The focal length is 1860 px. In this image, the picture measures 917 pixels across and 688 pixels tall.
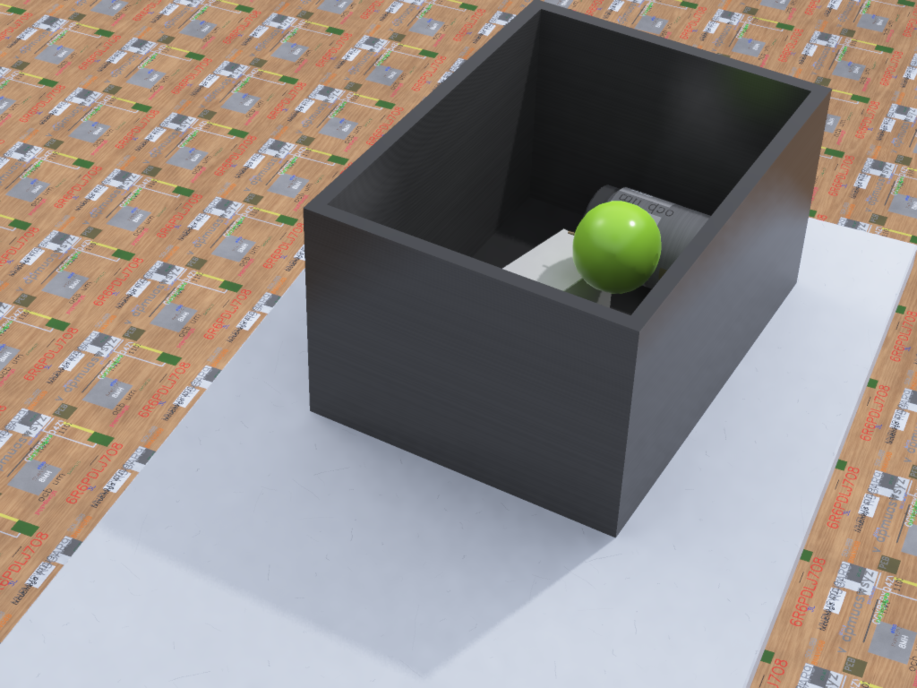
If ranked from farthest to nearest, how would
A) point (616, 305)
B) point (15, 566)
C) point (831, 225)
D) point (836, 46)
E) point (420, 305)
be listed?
point (836, 46), point (15, 566), point (831, 225), point (616, 305), point (420, 305)

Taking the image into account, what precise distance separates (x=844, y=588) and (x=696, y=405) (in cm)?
95.9

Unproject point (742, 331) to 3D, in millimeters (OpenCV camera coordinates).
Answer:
(256, -12, 1670)

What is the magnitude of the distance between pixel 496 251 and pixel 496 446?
0.33 meters

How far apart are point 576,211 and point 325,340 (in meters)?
0.40

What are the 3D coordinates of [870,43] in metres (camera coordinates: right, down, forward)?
(0.794, -0.579, 3.574)

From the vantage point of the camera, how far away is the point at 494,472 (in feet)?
5.11

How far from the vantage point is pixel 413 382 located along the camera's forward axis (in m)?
1.54

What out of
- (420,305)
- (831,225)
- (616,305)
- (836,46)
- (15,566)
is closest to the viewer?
(420,305)

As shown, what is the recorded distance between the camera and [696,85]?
1.71m

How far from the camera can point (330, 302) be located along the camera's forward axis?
1.54 m

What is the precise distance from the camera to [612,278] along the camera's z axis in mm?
1615

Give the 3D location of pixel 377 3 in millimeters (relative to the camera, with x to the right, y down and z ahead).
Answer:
(-159, -669, 3642)

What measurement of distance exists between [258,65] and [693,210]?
1806mm

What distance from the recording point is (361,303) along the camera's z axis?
152.3 cm

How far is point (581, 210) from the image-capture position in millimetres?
1865

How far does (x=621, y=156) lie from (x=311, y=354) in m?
0.40

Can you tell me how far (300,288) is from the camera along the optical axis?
5.804 feet

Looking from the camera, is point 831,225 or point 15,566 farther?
point 15,566

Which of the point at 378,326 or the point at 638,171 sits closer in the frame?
the point at 378,326

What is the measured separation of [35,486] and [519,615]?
1.29 meters

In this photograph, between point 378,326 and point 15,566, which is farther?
point 15,566

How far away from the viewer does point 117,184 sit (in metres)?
3.15
